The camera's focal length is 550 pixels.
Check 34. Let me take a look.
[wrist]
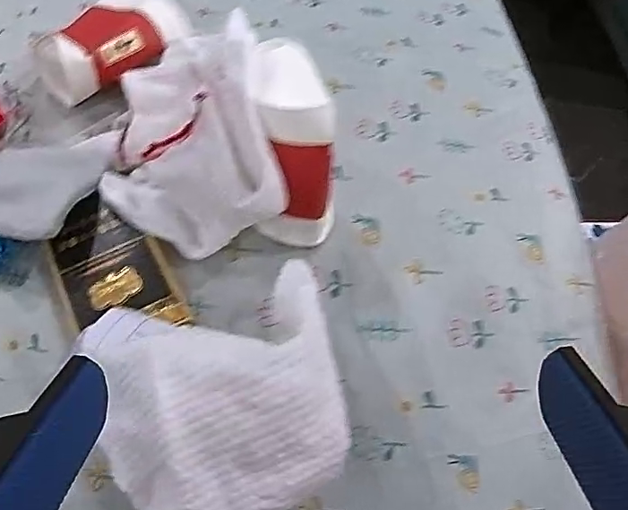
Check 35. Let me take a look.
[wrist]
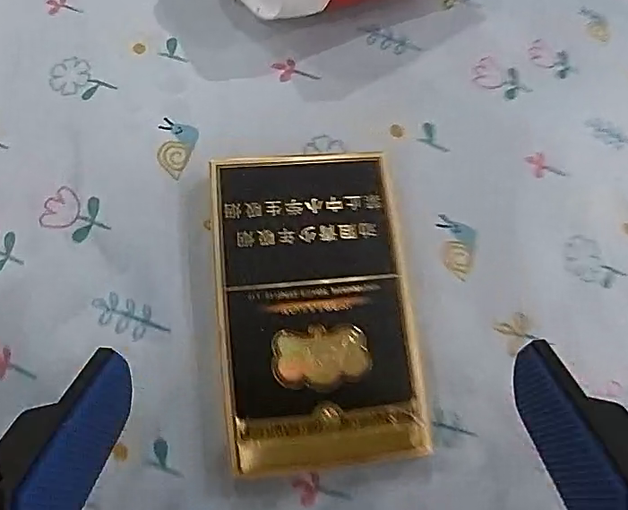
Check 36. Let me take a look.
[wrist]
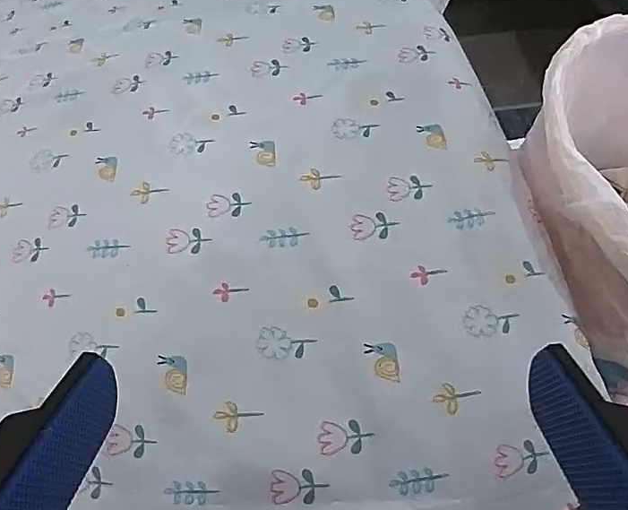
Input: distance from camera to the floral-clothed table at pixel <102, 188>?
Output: 12.1 in
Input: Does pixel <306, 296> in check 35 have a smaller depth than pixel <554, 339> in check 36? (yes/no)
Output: yes
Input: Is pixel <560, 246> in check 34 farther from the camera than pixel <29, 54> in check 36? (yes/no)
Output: no
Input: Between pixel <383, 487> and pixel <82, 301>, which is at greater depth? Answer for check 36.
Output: pixel <82, 301>
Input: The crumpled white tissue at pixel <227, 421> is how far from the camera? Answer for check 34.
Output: 7.5 in
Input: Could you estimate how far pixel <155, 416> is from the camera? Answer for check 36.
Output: 9.5 in
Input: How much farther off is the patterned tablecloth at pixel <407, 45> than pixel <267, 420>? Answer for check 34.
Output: 7.2 in
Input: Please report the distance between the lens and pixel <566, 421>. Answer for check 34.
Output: 3.9 in
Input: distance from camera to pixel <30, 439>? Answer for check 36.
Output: 3.0 in
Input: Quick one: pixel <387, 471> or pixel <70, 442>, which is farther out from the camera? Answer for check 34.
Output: pixel <387, 471>
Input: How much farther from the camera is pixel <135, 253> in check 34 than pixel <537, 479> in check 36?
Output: 1.9 in
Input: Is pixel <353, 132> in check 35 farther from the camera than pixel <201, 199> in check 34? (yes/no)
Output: no
